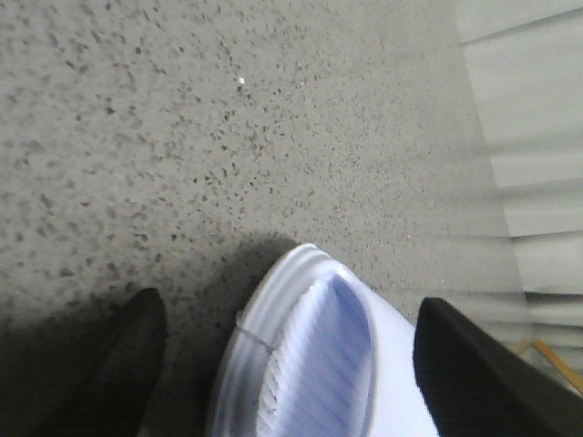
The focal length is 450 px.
Operator: Please report the distance between the lens and the spot at (495, 140).
[A] 6.3 cm [B] 27.3 cm [C] 57.0 cm [D] 13.1 cm
Robot: [C]
Operator: Which is the closer of the two, the spot at (267, 259) or the spot at (219, 316)?
[A] the spot at (219, 316) [B] the spot at (267, 259)
Robot: [A]
Operator: Quick one: depth of the spot at (143, 190)?
[A] 34.1 cm [B] 12.8 cm [C] 20.9 cm [D] 7.8 cm
Robot: [B]
Operator: How far does the spot at (76, 67) lie from the point of view of this shot?
[A] 3.5 cm [B] 6.3 cm [C] 20.5 cm [D] 11.3 cm
Robot: [D]
Operator: Tell me the distance from the viewpoint to the spot at (301, 332).
[A] 15.5 cm [B] 10.0 cm
Robot: [A]
Operator: Tell me the distance between the spot at (76, 67) and the spot at (267, 259).
[A] 13.9 cm [B] 9.3 cm [C] 6.2 cm
Robot: [B]
Operator: What depth would a depth sensor at the camera report for the spot at (406, 333)?
[A] 18.1 cm [B] 10.7 cm
Robot: [A]
Operator: what's the real distance the spot at (219, 316) to the spot at (495, 140)
[A] 199.3 cm [B] 81.1 cm [C] 51.7 cm [D] 127.1 cm
Robot: [C]
